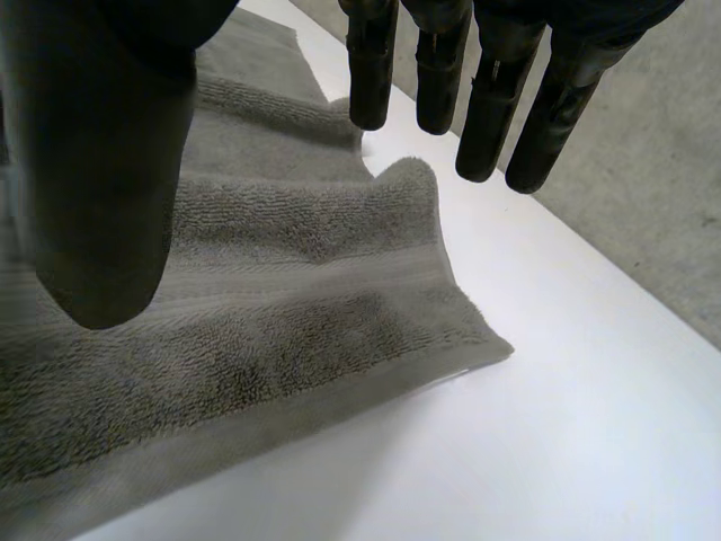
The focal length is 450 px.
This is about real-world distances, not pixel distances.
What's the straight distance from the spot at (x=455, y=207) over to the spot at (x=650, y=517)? 0.322 m
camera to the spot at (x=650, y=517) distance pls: 0.288 m
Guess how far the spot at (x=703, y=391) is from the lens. 0.439 m
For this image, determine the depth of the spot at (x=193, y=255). 0.275 m
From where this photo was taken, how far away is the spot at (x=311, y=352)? 0.268 m
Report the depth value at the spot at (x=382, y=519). 0.217 m
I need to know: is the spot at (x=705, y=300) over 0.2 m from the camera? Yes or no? yes
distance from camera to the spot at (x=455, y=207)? 0.497 m
